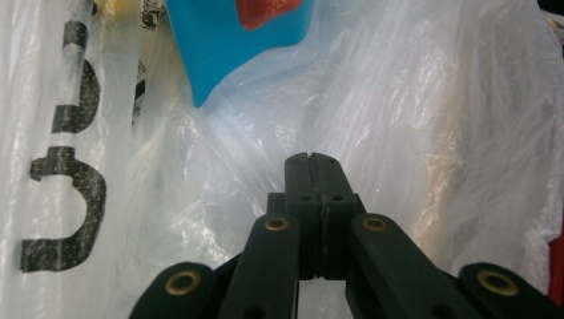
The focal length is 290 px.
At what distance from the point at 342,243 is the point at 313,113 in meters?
0.068

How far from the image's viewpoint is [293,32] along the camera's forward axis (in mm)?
128

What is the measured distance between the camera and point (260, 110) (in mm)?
129

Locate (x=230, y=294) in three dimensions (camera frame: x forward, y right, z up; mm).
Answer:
(52, -9, -24)

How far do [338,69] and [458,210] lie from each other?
0.085m

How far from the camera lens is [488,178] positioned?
5.12 inches

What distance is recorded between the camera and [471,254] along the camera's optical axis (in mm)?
107

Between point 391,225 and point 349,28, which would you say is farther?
point 349,28

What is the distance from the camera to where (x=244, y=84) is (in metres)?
0.132

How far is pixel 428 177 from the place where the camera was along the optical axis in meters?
0.123

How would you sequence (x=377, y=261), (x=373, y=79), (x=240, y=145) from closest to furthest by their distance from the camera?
(x=377, y=261)
(x=240, y=145)
(x=373, y=79)

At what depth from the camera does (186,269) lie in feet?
0.197

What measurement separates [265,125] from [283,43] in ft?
0.128

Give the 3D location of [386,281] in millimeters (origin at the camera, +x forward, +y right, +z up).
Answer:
(55, 20, -23)

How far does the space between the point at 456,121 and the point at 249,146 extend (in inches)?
4.18

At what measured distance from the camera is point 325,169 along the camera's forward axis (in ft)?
0.305

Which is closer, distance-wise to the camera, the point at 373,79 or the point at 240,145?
the point at 240,145
